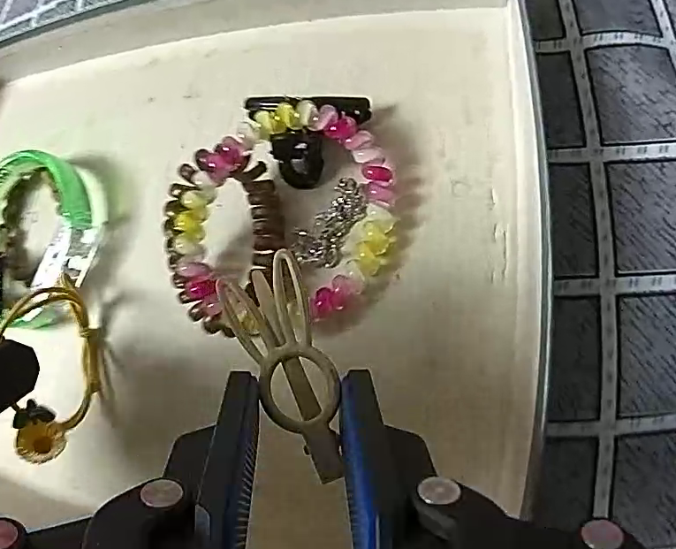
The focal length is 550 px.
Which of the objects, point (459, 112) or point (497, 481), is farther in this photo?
point (459, 112)

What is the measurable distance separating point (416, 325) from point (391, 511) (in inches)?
3.75

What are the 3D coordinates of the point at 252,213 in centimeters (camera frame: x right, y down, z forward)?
(-2.8, -2.0, 17.8)

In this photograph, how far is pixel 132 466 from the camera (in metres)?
0.181

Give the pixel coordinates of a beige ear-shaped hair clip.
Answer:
(294, 349)

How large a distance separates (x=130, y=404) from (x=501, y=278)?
0.136 m

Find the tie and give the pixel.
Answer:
(83, 349)

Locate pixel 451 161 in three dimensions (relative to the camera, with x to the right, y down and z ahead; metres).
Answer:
(0.038, -0.037, 0.174)

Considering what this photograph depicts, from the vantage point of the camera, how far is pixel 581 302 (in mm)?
155

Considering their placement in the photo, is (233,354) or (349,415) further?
(233,354)

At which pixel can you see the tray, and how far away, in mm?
(512, 143), 169 mm

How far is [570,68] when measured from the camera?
6.67 inches

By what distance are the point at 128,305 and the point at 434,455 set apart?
0.401 ft

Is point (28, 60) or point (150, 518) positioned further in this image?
point (28, 60)

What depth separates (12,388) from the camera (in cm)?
14.4

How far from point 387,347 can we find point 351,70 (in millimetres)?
101

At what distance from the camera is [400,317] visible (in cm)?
16.7

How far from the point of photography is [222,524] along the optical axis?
0.070 m

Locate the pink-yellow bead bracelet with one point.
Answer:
(360, 181)

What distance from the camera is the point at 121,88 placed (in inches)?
8.70

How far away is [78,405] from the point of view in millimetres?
192
